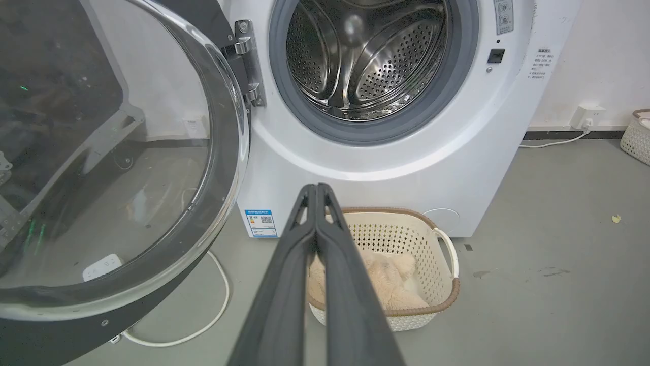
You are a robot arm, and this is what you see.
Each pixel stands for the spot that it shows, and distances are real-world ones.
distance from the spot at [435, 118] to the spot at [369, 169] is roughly 0.17 m
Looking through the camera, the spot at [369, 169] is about 0.55 m away.
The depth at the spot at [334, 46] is 0.73 m.
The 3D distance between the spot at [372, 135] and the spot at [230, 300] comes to 0.50 m.
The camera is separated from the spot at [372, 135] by 0.50 m.
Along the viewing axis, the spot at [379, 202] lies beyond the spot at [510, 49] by 0.20 m.
